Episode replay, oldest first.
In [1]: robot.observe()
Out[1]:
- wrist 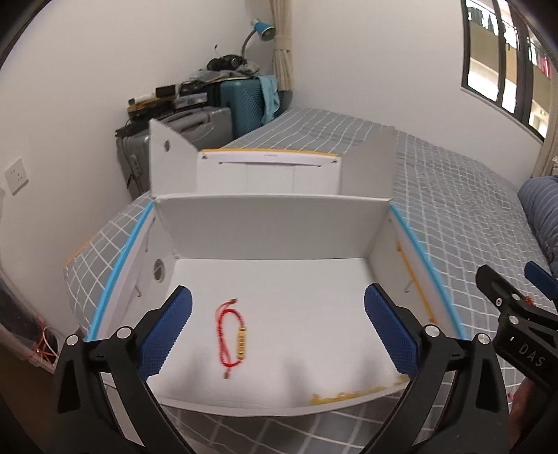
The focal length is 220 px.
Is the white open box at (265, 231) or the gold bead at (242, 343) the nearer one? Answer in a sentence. Between the white open box at (265, 231) and the gold bead at (242, 343), the one that comes first in depth is the gold bead.
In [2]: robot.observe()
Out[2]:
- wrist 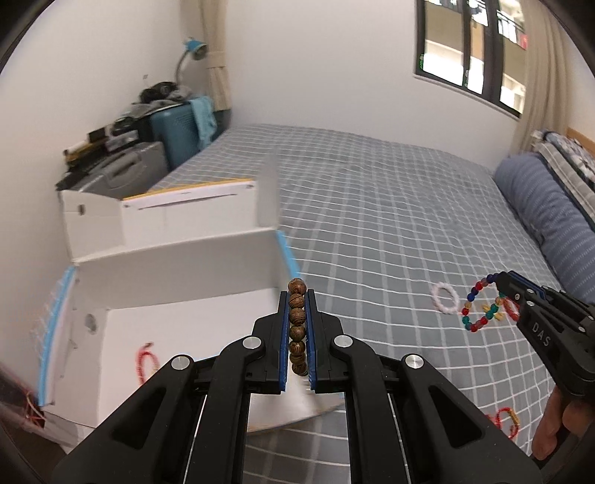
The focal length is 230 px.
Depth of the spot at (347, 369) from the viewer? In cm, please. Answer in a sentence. The distance from the camera to the spot at (347, 369) is 6.7 centimetres.
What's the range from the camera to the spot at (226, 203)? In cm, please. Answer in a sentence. Relative to the camera, the spot at (226, 203) sits at a depth of 50.2 centimetres.
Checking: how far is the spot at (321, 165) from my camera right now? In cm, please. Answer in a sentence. Relative to the camera, the spot at (321, 165) sits at a depth of 84.7 centimetres.
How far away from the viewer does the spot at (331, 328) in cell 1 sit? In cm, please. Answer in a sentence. Along the camera's viewing axis, the spot at (331, 328) in cell 1 is 25.7 centimetres out.
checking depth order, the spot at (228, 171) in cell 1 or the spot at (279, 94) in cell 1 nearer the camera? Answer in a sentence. For the spot at (228, 171) in cell 1 versus the spot at (279, 94) in cell 1, closer to the camera is the spot at (228, 171) in cell 1.
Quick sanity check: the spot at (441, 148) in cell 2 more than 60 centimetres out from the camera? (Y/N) Y
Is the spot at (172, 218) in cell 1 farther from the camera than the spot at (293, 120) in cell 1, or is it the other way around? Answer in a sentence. Of the spot at (172, 218) in cell 1 and the spot at (293, 120) in cell 1, the more remote from the camera is the spot at (293, 120) in cell 1.
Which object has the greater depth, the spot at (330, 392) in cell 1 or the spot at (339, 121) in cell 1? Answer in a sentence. Of the pair the spot at (330, 392) in cell 1 and the spot at (339, 121) in cell 1, the one farther out is the spot at (339, 121) in cell 1.
